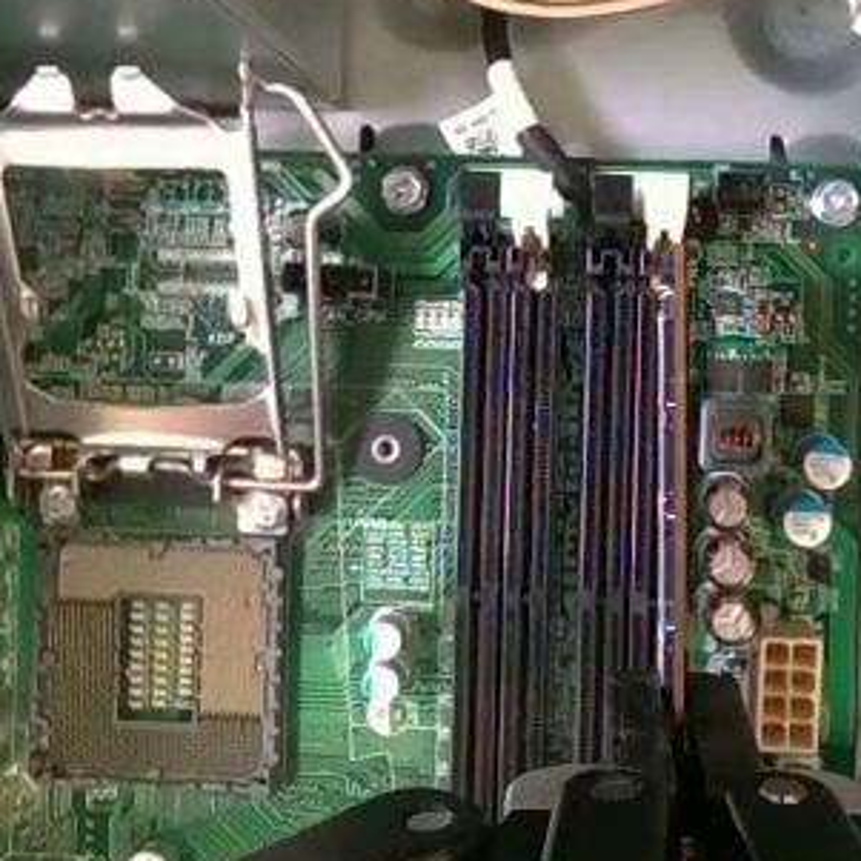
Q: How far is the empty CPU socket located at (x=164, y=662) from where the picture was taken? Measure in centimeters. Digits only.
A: 19.1
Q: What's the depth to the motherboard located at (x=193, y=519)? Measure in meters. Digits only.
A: 0.190
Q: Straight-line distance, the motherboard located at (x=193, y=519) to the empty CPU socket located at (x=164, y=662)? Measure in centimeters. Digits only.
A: 2.5
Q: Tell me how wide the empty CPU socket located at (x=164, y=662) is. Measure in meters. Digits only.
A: 0.039
